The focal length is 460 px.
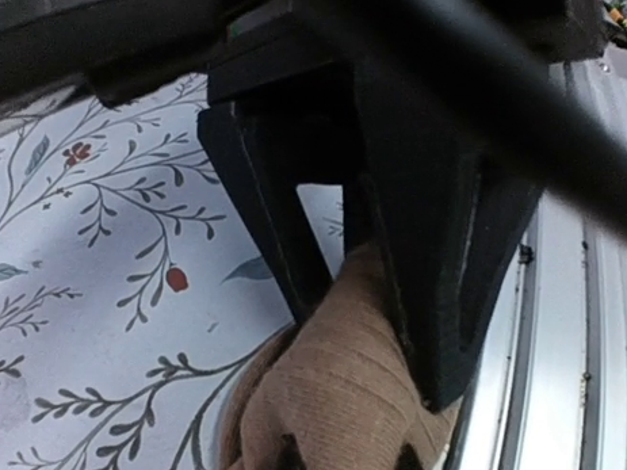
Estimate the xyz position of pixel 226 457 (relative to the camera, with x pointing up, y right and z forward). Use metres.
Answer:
(-0.060, -0.024, 0.115)

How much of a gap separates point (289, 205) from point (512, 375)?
0.093m

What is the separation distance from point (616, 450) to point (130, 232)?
0.189m

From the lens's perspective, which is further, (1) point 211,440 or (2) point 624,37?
(2) point 624,37

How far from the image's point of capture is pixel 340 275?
0.111 metres

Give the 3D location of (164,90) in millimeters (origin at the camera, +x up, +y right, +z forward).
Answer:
(76, -80, 229)

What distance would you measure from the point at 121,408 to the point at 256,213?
7.2 centimetres

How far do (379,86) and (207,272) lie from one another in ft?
0.339

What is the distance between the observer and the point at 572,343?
0.475 ft

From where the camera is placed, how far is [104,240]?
0.535 ft

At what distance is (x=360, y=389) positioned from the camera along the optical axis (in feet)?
0.274

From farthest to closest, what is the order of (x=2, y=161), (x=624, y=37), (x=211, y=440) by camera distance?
(x=624, y=37) → (x=2, y=161) → (x=211, y=440)

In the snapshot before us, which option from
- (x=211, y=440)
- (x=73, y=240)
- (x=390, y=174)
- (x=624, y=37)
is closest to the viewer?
(x=390, y=174)

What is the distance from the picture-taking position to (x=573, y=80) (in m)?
0.273

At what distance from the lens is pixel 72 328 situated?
0.455 ft

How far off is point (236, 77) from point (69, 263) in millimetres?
101

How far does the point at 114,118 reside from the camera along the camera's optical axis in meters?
0.212

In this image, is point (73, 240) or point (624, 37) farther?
point (624, 37)

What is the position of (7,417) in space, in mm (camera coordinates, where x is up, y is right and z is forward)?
(-57, -97, 116)

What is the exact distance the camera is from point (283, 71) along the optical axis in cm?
9.1

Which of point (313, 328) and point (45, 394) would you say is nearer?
point (313, 328)

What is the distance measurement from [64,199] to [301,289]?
0.398 ft

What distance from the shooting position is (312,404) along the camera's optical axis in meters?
0.084
